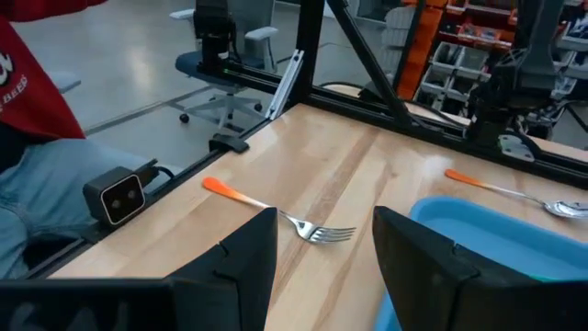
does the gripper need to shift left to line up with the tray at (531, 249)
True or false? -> False
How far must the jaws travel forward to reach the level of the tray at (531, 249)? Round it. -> 20 centimeters
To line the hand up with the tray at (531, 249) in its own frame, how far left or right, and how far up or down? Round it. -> 27 centimeters right / 16 centimeters down
